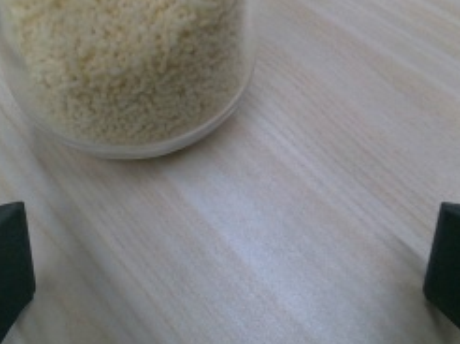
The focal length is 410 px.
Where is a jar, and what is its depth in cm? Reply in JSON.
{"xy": [124, 40], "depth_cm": 11.0}
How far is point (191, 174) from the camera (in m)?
0.15
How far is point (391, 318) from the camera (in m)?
0.12
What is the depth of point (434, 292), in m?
0.10
